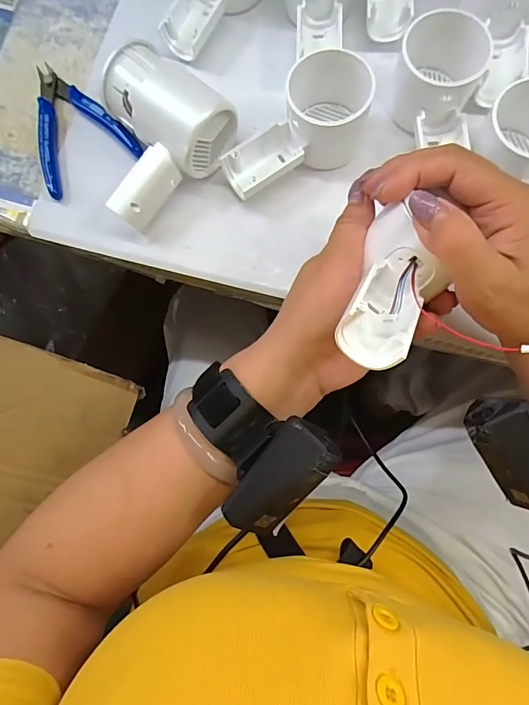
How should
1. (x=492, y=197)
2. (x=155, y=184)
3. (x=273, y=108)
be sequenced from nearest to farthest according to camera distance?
(x=492, y=197) < (x=155, y=184) < (x=273, y=108)

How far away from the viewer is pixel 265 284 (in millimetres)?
328

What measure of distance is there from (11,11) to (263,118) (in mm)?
259

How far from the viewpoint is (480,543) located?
396 mm

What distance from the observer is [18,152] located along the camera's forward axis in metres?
0.356

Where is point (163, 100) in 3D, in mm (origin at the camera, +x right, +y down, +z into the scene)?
(-70, -174, 296)

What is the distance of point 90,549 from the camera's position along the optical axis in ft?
0.800

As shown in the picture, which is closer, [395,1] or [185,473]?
[185,473]

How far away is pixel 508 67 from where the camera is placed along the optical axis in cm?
32.4

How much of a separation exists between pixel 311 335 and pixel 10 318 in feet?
2.136

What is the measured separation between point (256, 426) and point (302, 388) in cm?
3.5

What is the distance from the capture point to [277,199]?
0.335 m

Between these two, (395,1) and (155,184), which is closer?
(155,184)

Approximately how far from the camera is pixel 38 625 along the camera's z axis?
9.21 inches

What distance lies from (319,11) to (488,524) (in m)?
0.464

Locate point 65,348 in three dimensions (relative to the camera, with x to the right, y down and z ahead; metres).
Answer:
(-0.340, -0.007, 0.734)

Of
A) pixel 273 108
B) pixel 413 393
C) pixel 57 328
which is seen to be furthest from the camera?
pixel 413 393

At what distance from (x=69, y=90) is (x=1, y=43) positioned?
88 mm

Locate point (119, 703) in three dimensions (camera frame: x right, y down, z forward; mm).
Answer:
(-56, 136, 166)

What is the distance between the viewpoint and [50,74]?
36.4 cm

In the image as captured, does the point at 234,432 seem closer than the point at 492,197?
No

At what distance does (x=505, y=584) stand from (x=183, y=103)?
18.68 inches

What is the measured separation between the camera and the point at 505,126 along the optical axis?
0.325m
